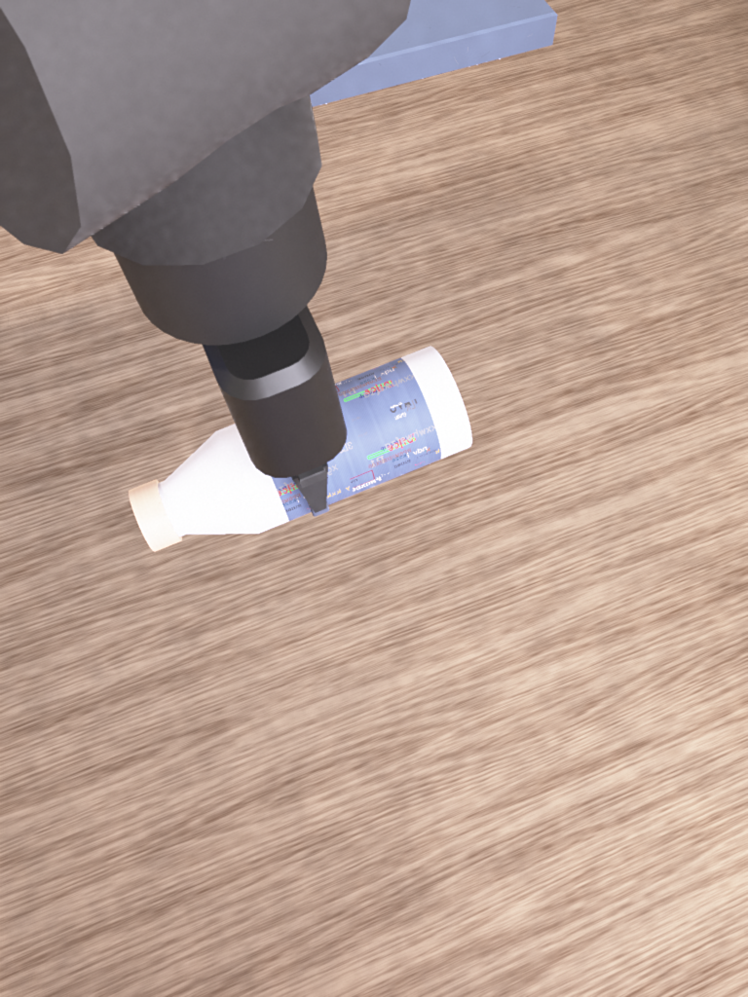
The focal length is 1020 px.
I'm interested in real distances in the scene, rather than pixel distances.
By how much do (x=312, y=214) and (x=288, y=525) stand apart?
109.5cm

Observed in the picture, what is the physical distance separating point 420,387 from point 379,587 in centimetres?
92.4

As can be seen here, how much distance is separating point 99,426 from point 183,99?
131.7 cm

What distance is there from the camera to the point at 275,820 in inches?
46.97

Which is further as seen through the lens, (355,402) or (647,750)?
(647,750)

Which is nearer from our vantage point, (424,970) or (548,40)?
(548,40)

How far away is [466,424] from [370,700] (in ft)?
2.847

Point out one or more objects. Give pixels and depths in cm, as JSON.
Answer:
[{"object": "bottle", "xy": [379, 448], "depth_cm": 44.8}]

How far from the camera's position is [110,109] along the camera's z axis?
8.51 inches

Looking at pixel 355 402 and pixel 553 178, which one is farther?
pixel 553 178

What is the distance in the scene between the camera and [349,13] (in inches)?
10.06

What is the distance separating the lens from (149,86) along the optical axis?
220 mm

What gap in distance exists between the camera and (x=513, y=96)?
75.50 inches

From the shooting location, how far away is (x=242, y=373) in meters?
0.336

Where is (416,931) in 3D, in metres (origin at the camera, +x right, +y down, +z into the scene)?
(0.047, 0.478, 1.129)

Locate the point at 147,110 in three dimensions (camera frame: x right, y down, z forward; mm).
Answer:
(-49, -85, 223)

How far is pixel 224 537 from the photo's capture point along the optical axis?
1.398 m

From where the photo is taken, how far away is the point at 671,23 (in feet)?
6.715
